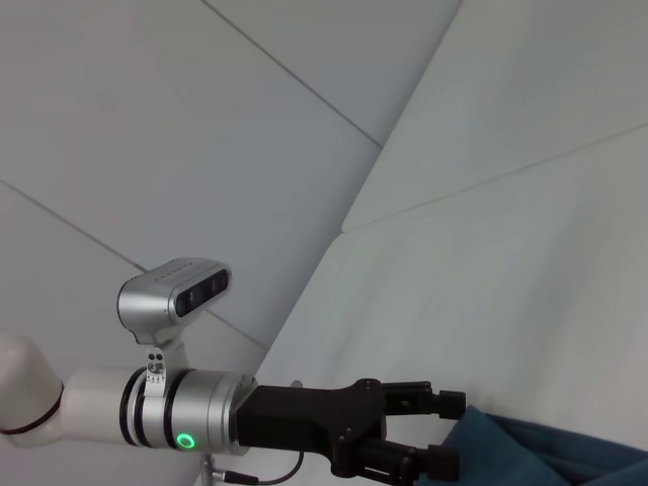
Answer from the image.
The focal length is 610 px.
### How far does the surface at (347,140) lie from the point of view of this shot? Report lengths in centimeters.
Around 103.8 cm

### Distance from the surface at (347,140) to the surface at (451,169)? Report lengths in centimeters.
Around 33.0 cm

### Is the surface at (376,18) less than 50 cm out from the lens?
No

